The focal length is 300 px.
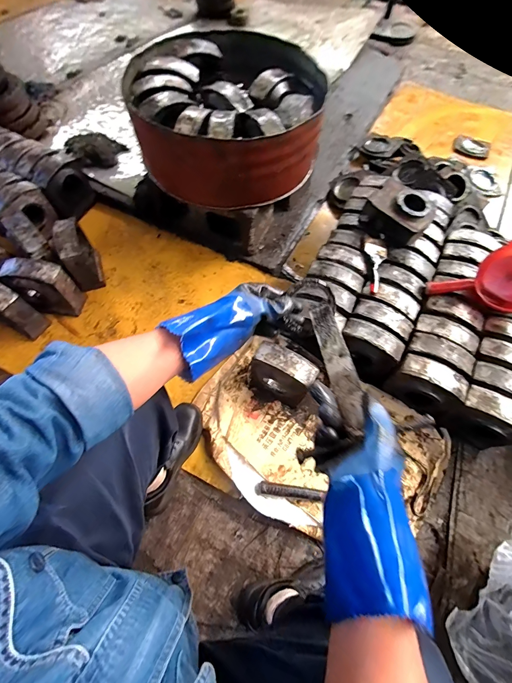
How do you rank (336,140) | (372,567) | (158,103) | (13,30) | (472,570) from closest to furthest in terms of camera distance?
(372,567), (472,570), (158,103), (336,140), (13,30)

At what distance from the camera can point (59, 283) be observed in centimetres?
84.6

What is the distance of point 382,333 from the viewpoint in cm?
77.3

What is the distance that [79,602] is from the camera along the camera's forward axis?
26.3cm

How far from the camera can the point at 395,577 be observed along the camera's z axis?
238 mm

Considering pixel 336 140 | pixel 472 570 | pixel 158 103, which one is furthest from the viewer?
pixel 336 140

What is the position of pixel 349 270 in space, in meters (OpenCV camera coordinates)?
(0.258, -0.196, 0.841)

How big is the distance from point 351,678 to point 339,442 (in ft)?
0.622

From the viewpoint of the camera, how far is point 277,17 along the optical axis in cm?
168.0

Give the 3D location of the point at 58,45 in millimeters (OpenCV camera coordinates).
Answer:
(-1007, -1510, 1555)

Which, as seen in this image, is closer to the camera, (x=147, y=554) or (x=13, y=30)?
(x=147, y=554)

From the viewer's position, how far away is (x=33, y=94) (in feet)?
4.290

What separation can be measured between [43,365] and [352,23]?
212.0 centimetres

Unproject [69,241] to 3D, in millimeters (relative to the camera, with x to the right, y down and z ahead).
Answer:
(-528, -282, 860)

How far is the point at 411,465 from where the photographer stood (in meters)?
0.778

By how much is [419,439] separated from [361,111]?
55.33 inches

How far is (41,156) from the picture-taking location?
0.995m

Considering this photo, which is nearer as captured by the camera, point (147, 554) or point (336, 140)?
point (147, 554)

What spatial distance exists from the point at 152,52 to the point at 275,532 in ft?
4.289

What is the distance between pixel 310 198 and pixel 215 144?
20.32 inches

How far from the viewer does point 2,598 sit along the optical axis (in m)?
0.197

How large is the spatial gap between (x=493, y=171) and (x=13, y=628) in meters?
1.756

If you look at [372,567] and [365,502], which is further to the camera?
[365,502]
